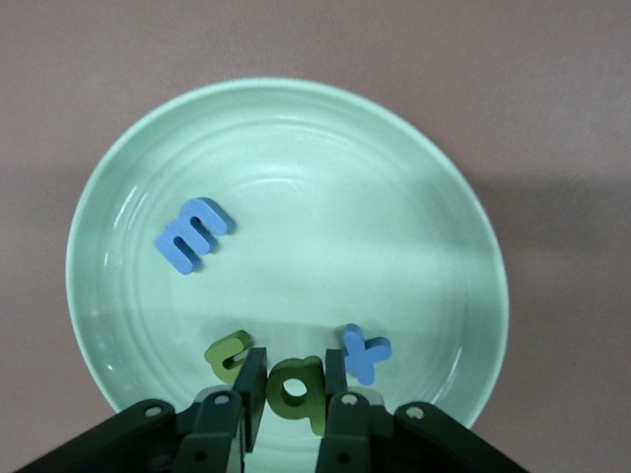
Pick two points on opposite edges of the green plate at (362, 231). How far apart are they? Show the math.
Actual size ≈ 18.6 cm
Edge pixels: (69, 238), (501, 257)
Size in pixels = sqrt((501 - 69)^2 + (257 - 238)^2) = 432 px
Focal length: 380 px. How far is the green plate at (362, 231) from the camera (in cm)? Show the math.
Depth = focal length * actual size / size in pixels = 380 * 18.6 / 432 = 16.4 cm
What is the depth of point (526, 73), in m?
0.158
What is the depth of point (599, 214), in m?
0.166
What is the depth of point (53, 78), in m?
0.188
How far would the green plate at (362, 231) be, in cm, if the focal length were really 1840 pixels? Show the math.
Depth = focal length * actual size / size in pixels = 1840 * 18.6 / 432 = 79.2 cm
